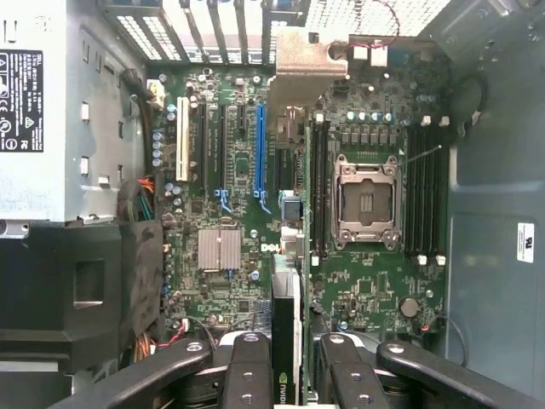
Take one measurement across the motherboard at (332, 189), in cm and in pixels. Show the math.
Actual size ≈ 30.4 cm
Endpoints: (164, 188), (445, 191)
Apparent size = √((445 − 164)² + (191 − 188)²) = 281 px
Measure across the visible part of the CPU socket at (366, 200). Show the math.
Actual size ≈ 8.3 cm
Endpoints: (365, 241), (367, 163)
Apparent size = √((367 − 365)² + (241 − 163)²) = 78 px
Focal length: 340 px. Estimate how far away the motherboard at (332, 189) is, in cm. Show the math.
Distance from the camera = focal length × actual size ÷ apparent size = 340 × 30.4 ÷ 281 = 36.8 cm
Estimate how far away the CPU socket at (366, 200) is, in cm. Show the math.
Distance from the camera = focal length × actual size ÷ apparent size = 340 × 8.3 ÷ 78 = 36.2 cm
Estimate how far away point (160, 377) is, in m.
0.08
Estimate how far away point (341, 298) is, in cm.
36.6
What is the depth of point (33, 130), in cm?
21.0
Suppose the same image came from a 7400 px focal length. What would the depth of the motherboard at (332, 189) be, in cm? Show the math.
Distance from the camera = focal length × actual size ÷ apparent size = 7400 × 30.4 ÷ 281 = 800.6 cm
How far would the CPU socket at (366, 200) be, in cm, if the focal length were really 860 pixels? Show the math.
Distance from the camera = focal length × actual size ÷ apparent size = 860 × 8.3 ÷ 78 = 91.5 cm
